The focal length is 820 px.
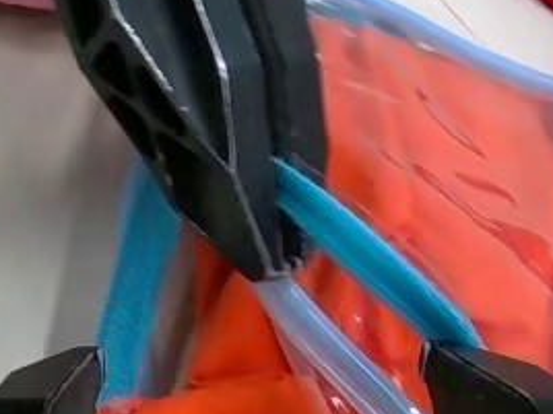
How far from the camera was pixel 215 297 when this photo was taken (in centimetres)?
15.2

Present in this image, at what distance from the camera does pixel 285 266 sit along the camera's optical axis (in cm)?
11.6

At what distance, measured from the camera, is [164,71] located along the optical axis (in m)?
0.10

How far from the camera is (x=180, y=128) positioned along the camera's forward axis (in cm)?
10.7

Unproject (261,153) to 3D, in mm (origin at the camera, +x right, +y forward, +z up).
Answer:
(-2, 109, 7)

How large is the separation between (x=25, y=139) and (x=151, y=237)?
0.07 m

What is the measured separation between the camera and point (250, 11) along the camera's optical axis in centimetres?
11.7

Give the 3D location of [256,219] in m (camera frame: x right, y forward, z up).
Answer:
(-0.003, 0.109, -0.002)

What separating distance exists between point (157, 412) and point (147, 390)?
23 mm

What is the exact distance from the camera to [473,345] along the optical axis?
105mm

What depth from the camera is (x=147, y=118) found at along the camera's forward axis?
0.365ft

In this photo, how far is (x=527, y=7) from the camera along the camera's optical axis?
0.40 metres

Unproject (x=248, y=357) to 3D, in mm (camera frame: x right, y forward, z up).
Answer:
(-5, 135, -25)

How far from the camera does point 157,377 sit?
14.9 centimetres

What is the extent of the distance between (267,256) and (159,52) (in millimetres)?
30
